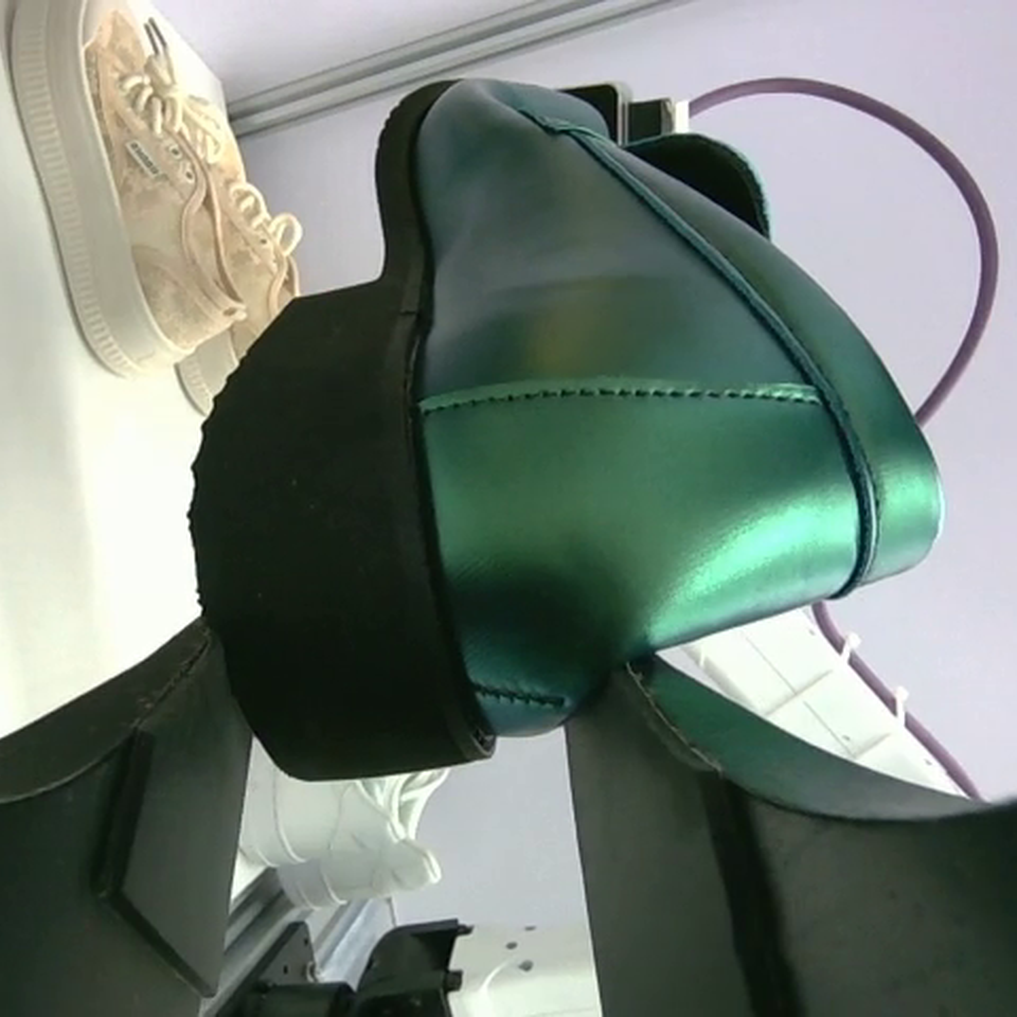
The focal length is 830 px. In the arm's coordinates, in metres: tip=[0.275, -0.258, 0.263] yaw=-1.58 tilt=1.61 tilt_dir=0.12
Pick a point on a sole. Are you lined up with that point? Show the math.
Sole: pixel (119, 327)
Going straight down, the gripper lands: left of the picture
Offset right in the picture ≈ 0.076 m
Offset up in the picture ≈ 0.345 m
Picture right, in the arm's axes = (cos(yaw), sin(yaw)) = (cos(-1.58), sin(-1.58)) = (-0.009, -1.000)
Picture up, in the arm's axes = (-sin(yaw), cos(yaw)) = (1.000, -0.009)
Move = offset right × picture right + offset up × picture up = 0.076 × (-0.009, -1.000) + 0.345 × (1.000, -0.009) = (0.344, -0.079) m
Goal = tip + move = (0.275, -0.258) + (0.344, -0.079) = (0.619, -0.337) m
Length of the move = √(0.344² + (-0.079)²) = 0.353 m
Lined up (within 0.02 m)? 0.353 ≥ 0.02, so no
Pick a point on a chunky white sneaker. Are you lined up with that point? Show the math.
Chunky white sneaker: pixel (123, 157)
Going straight down, the gripper lands: left of the picture
Offset right in the picture ≈ 0.001 m
Offset up in the picture ≈ 0.404 m
Picture right, in the arm's axes = (cos(yaw), sin(yaw)) = (cos(-1.58), sin(-1.58)) = (-0.009, -1.000)
Picture up, in the arm's axes = (-sin(yaw), cos(yaw)) = (1.000, -0.009)
Move = offset right × picture right + offset up × picture up = 0.001 × (-0.009, -1.000) + 0.404 × (1.000, -0.009) = (0.404, -0.005) m
Goal = tip + move = (0.275, -0.258) + (0.404, -0.005) = (0.679, -0.263) m
Length of the move = √(0.404² + (-0.005)²) = 0.404 m
Lined up (within 0.02 m)? 0.404 ≥ 0.02, so no
